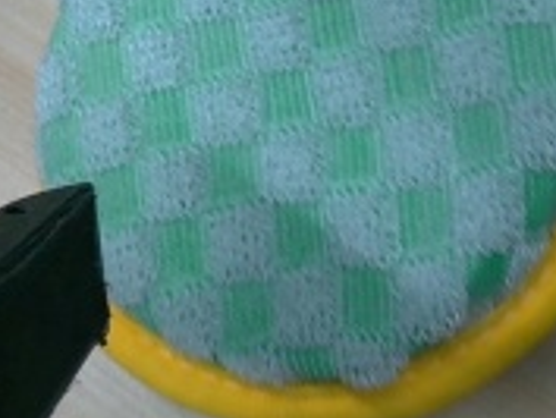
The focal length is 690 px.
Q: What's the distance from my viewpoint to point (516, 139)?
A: about 106 mm
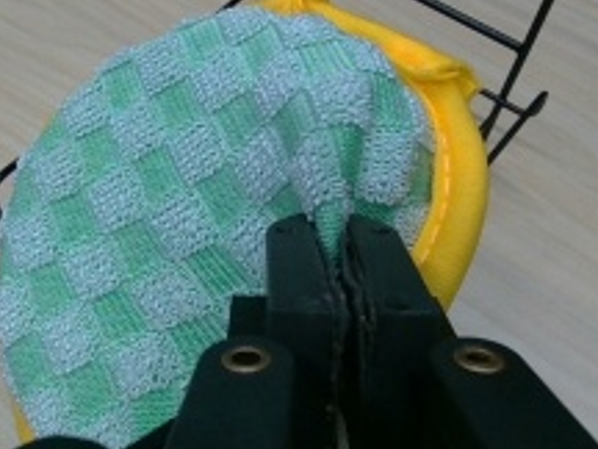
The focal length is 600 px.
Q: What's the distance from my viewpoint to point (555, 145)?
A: about 317 mm
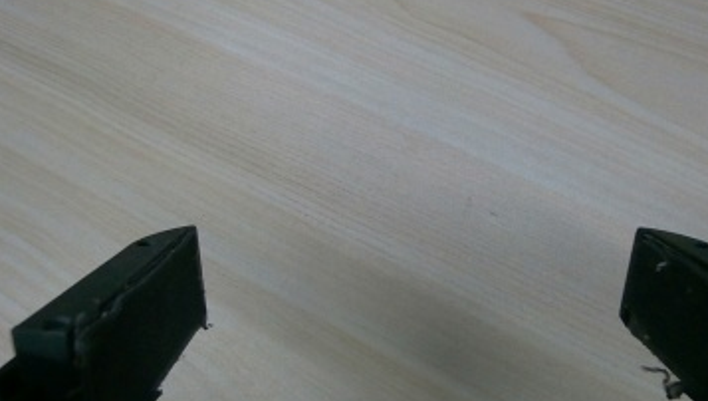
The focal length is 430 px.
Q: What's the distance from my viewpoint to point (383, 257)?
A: about 158 mm
